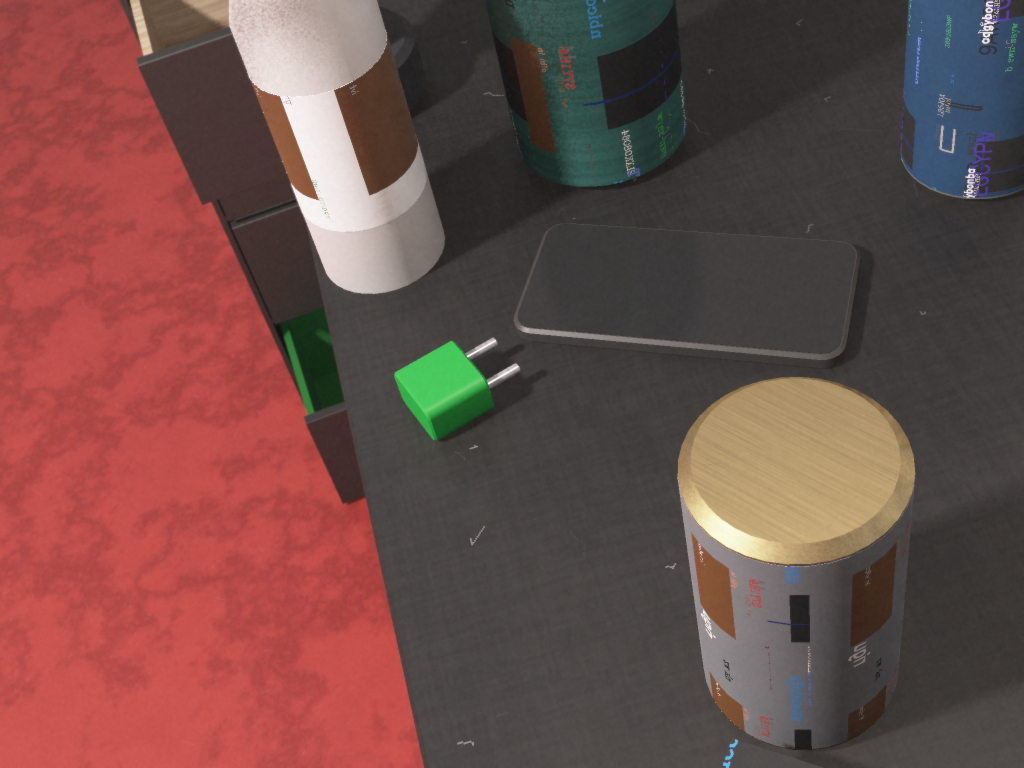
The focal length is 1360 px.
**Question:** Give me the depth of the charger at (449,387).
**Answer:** approximately 0.558 meters

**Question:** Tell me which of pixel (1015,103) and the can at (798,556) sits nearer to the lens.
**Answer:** the can at (798,556)

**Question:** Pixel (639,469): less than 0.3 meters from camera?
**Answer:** no

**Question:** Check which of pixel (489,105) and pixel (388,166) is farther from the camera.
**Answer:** pixel (489,105)

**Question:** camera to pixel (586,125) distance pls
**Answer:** approximately 0.617 meters

